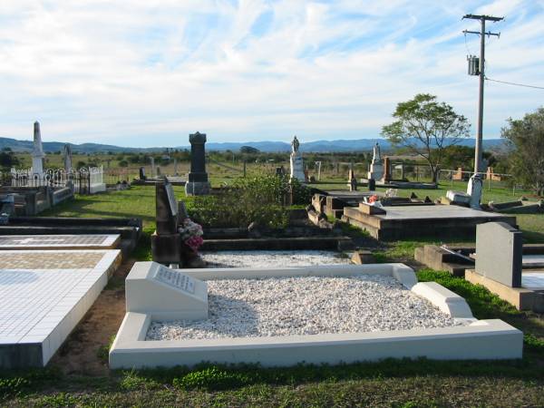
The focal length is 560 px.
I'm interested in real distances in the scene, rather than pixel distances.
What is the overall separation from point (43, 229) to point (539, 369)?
9.45 meters

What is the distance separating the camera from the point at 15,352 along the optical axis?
4746mm

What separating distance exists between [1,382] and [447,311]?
4.35 m

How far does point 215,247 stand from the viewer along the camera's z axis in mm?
10578

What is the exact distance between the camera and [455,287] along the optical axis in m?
7.54

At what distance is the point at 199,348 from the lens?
4.77 metres

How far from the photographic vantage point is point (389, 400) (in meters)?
4.20

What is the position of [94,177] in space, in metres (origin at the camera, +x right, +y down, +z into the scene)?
(-7.61, -1.15, 24.14)

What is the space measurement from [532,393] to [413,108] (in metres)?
34.2

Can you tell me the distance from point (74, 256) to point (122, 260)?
816mm

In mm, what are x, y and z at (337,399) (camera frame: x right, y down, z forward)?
(489, 1453, 4180)

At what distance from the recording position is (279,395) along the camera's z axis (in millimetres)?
4250

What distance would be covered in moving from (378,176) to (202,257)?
22387 millimetres

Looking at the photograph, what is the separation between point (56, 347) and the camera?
523 centimetres

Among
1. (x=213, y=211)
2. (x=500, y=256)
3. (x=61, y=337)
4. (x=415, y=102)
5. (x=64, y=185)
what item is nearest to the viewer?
(x=61, y=337)

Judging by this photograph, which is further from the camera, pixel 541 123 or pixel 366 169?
pixel 366 169

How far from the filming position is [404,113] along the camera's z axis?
37.2 metres

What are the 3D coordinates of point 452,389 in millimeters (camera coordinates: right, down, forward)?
(1419, 1454, 4410)

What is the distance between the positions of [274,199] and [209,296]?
9.01 m

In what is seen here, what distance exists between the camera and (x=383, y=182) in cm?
2986

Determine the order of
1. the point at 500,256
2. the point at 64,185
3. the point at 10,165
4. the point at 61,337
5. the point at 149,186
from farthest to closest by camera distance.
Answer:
1. the point at 10,165
2. the point at 149,186
3. the point at 64,185
4. the point at 500,256
5. the point at 61,337

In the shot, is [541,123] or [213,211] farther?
[541,123]

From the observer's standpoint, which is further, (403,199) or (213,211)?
(403,199)
